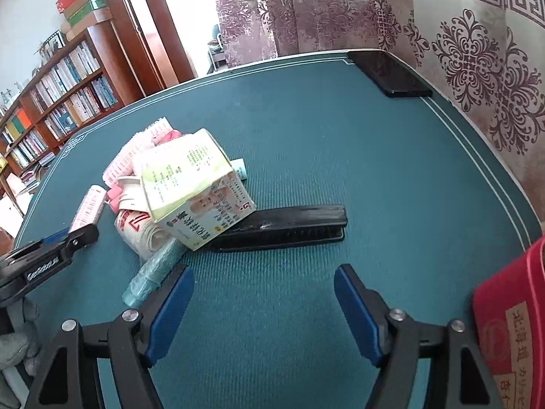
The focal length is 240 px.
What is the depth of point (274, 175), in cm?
20.1
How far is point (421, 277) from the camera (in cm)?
12.2
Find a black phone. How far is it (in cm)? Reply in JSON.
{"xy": [390, 73], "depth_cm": 26.9}
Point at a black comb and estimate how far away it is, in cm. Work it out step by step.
Position in the image: (287, 228)
Edges: (221, 234), (347, 221)
Apparent span = √((347 − 221)² + (234 − 221)²) = 127 px
Physical span ≈ 8.1 cm
Distance from the camera = focal length × physical span ÷ apparent span = 240 × 8.1 ÷ 127 = 15.3 cm
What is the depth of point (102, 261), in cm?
18.5
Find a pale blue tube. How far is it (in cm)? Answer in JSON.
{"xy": [154, 270], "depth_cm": 14.9}
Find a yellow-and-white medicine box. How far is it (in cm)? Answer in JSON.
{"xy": [192, 191], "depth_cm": 11.3}
